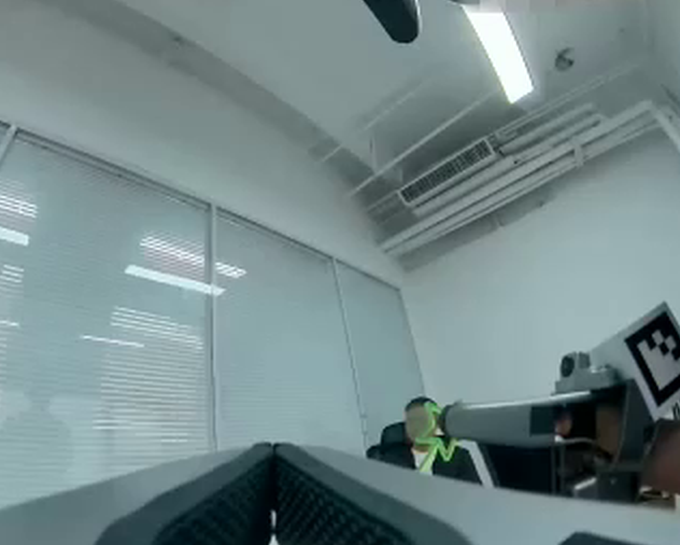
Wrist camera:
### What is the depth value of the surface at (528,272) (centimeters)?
292.1 cm

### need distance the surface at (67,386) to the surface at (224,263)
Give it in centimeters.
96.6 cm

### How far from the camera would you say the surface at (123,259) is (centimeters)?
116.5 cm

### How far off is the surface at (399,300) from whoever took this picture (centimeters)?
326.9 cm

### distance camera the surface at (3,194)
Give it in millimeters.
801 mm

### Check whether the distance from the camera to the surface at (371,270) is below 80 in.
no

